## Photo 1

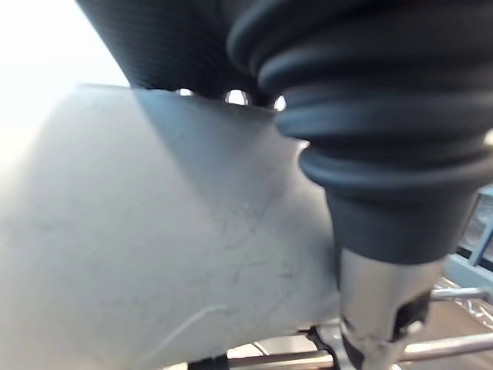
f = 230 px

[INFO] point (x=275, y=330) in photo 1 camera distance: 7.9 cm.
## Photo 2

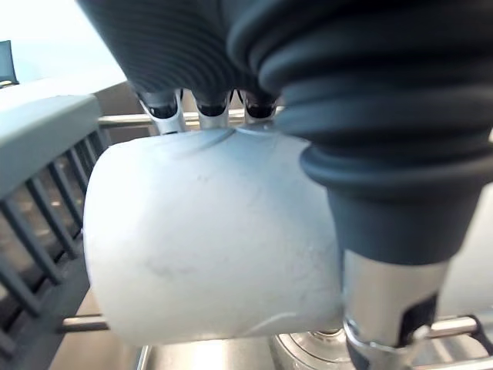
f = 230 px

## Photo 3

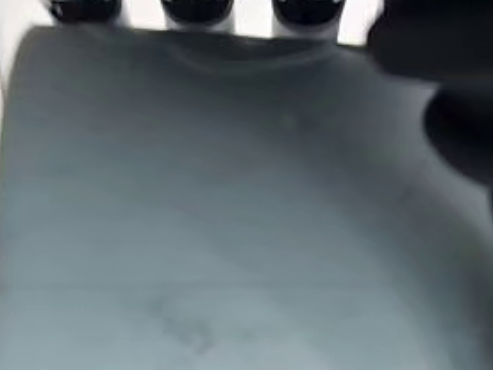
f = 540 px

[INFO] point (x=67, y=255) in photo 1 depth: 6.8 cm.
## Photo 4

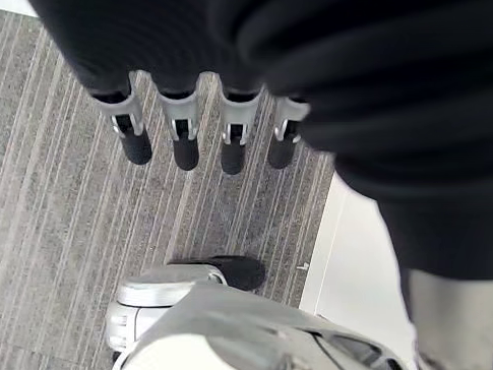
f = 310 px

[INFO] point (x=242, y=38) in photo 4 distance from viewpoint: 7.0 cm.
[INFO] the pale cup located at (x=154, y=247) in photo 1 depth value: 7.2 cm.
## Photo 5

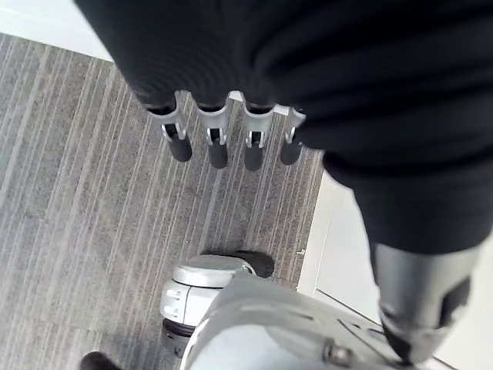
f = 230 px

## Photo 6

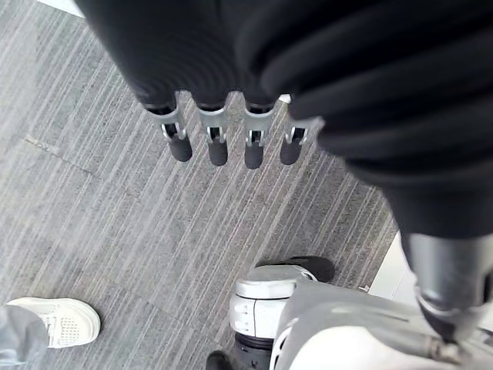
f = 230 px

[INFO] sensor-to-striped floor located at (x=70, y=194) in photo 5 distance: 54.2 cm.
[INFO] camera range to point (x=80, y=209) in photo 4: 58.1 cm.
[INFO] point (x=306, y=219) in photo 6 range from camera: 57.8 cm.
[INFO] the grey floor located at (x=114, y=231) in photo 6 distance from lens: 63.6 cm.
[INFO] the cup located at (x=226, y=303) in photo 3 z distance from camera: 7.9 cm.
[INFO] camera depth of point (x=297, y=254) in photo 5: 61.3 cm.
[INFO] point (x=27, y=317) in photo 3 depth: 7.7 cm.
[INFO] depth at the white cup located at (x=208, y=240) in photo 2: 7.9 cm.
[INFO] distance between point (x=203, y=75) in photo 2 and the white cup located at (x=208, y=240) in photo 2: 5.5 cm.
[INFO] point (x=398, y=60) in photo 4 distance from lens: 6.3 cm.
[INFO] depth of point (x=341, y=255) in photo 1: 7.3 cm.
